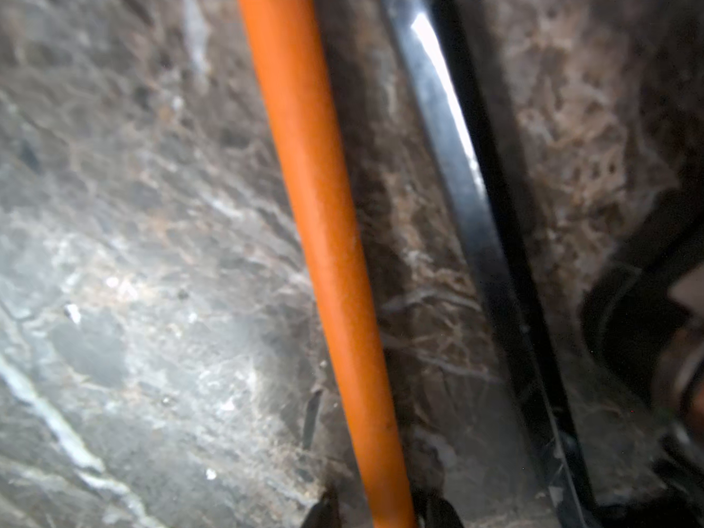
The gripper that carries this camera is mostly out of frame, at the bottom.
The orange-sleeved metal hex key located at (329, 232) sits 72 mm from the gripper's fingertips.
